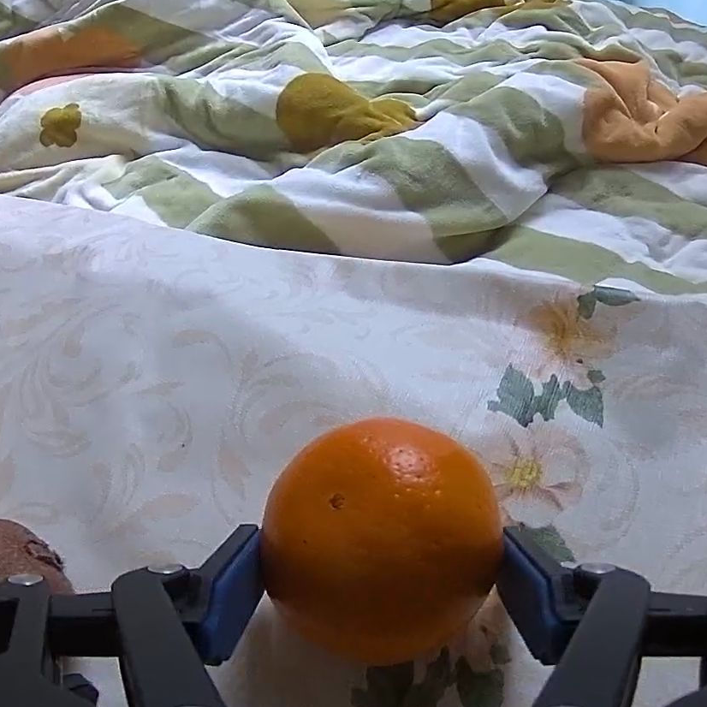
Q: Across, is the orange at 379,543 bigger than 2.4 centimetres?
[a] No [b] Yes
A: b
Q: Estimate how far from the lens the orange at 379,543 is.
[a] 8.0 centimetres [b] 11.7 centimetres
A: b
